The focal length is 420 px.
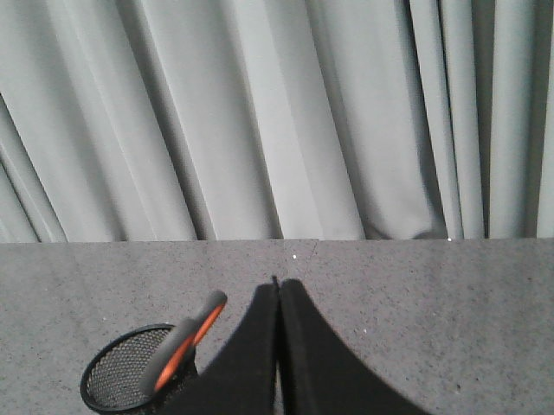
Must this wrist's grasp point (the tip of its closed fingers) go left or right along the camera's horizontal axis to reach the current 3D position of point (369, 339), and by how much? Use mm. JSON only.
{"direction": "right", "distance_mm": 92}

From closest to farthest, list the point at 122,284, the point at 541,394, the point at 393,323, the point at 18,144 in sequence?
the point at 541,394 → the point at 393,323 → the point at 122,284 → the point at 18,144

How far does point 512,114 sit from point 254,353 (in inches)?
21.88

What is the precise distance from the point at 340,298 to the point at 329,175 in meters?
0.182

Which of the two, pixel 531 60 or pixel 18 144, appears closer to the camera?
pixel 531 60

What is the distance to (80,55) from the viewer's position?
67.0cm

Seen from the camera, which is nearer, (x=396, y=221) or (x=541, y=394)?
(x=541, y=394)

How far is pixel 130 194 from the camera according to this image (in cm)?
75.8

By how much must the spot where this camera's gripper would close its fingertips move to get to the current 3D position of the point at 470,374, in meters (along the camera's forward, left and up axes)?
(0.266, -0.170, -0.126)

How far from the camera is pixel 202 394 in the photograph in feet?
0.214

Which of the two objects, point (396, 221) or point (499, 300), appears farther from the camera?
point (396, 221)

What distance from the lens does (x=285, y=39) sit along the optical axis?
0.534 m

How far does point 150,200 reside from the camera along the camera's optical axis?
2.327ft

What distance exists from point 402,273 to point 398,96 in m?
0.234

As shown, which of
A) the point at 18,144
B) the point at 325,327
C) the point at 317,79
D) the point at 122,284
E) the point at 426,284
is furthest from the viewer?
the point at 18,144

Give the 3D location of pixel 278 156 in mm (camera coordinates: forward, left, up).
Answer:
(621, 3, 63)

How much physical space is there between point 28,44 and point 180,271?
41.8 cm

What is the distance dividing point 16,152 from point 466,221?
0.737 m

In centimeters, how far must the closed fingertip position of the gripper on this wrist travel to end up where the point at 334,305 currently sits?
40.4

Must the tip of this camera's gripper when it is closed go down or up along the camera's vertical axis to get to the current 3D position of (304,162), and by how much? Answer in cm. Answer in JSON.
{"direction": "up", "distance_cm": 8.3}

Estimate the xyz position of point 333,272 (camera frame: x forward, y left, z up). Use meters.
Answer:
(0.563, -0.071, -0.099)

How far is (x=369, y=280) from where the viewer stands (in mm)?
534

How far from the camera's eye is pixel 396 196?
635mm

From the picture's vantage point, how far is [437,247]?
568 mm

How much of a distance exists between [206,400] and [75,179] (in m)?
0.757

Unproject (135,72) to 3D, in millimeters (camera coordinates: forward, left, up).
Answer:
(631, 214, 187)

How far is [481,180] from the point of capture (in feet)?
1.931
